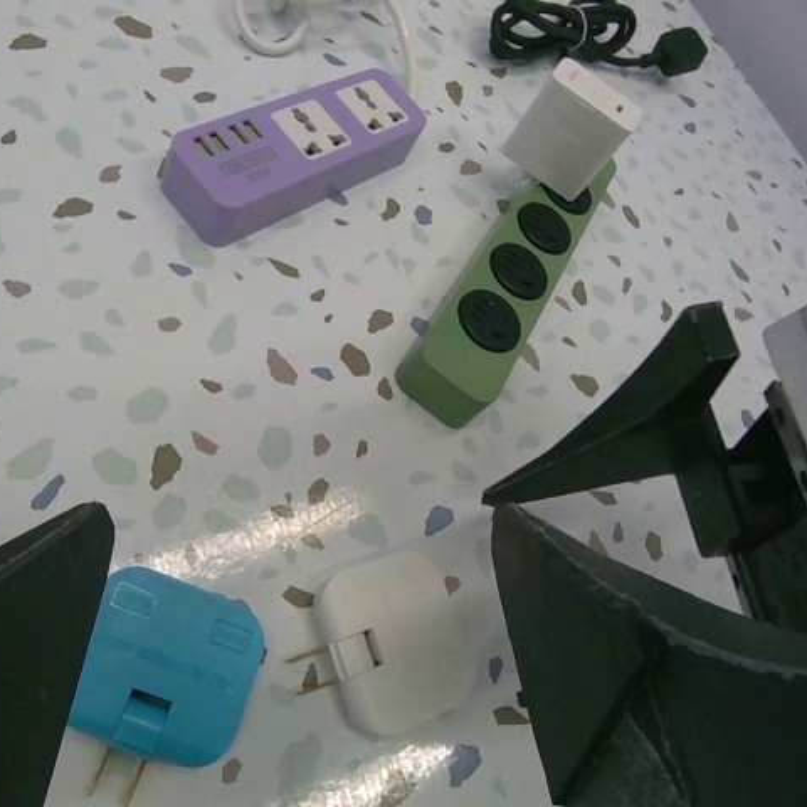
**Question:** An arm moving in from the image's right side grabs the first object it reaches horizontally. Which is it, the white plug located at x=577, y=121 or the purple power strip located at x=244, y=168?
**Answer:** the white plug

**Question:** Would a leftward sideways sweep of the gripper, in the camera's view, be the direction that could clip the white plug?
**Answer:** no

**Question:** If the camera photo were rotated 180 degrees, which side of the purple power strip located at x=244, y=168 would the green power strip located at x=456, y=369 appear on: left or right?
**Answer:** left

